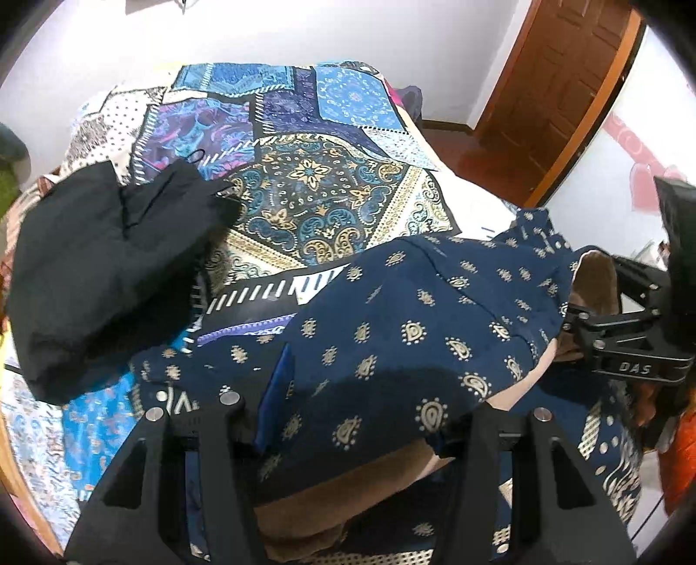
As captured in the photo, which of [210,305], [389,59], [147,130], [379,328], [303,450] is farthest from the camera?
[389,59]

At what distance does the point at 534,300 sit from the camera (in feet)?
0.43

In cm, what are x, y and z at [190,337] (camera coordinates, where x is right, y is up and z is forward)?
(-12.3, -4.4, 17.7)

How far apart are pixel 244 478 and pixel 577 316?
18.2 cm

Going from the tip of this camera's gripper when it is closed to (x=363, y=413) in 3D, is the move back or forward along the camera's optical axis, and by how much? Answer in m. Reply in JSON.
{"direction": "back", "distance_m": 0.047}

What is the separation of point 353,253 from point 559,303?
0.16 meters

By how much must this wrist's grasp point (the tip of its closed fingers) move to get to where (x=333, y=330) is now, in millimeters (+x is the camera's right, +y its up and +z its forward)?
(-7, 11, -6)

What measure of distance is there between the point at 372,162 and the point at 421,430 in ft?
0.78

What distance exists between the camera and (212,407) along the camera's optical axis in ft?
0.22

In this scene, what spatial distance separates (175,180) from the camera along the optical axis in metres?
0.21

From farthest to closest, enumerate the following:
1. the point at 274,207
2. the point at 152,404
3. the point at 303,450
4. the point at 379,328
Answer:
1. the point at 274,207
2. the point at 152,404
3. the point at 379,328
4. the point at 303,450

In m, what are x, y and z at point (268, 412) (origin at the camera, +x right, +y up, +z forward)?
(-0.026, -0.042, 0.075)

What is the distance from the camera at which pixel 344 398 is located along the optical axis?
3.62 inches

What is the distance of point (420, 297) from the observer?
0.12 m

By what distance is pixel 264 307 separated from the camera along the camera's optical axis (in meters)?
0.19

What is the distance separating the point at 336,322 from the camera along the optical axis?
0.13 metres

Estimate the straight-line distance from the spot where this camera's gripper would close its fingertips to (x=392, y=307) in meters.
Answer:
0.03

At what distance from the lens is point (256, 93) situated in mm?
388

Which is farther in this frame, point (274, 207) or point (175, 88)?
point (175, 88)

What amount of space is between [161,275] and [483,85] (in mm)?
2308

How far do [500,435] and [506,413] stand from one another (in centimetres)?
1.0

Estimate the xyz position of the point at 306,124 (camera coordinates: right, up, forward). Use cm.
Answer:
(-7.4, 27.2, 40.4)

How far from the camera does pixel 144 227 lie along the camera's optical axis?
205 millimetres

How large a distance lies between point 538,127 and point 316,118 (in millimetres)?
1737

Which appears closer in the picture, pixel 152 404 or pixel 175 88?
pixel 152 404

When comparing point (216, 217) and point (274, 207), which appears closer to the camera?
point (216, 217)

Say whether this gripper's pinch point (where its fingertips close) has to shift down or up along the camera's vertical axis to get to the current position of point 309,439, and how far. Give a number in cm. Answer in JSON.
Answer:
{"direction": "down", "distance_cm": 2.2}
